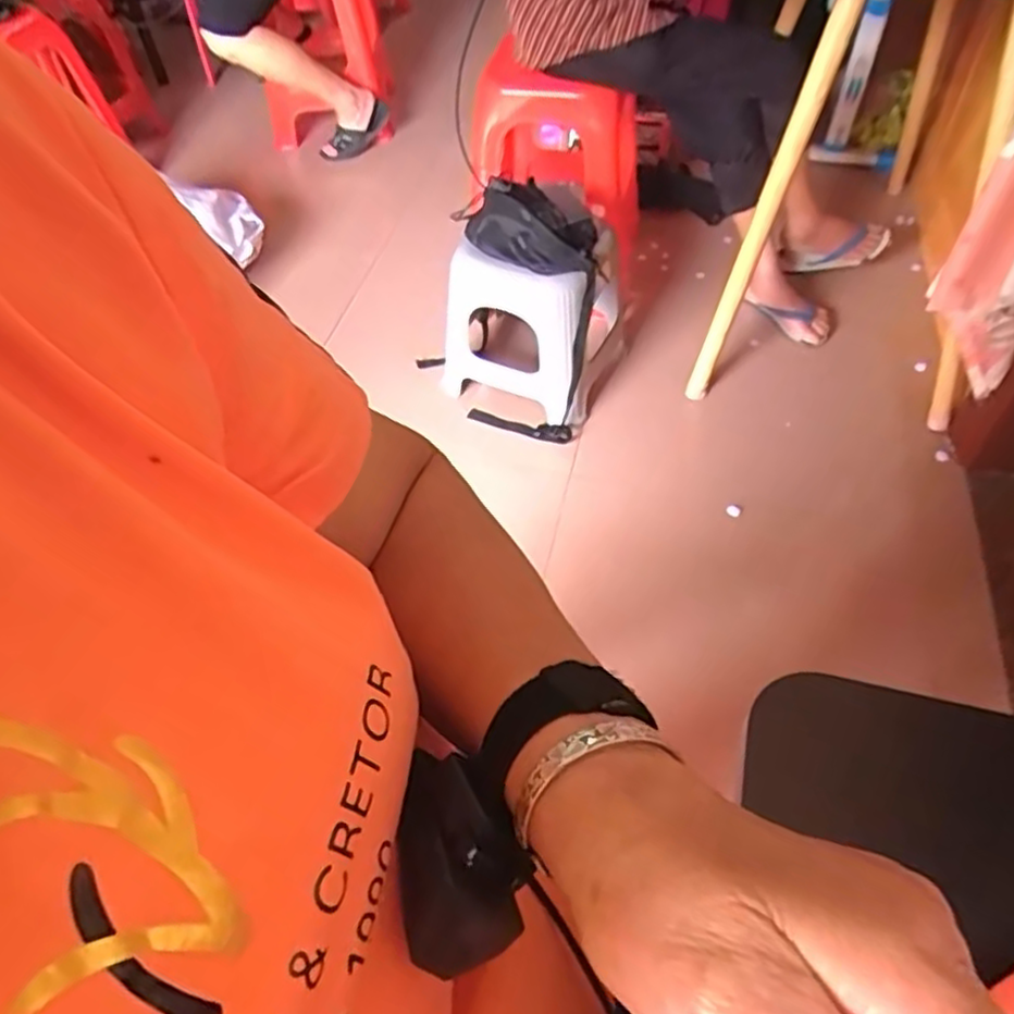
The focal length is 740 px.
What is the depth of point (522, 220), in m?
1.260
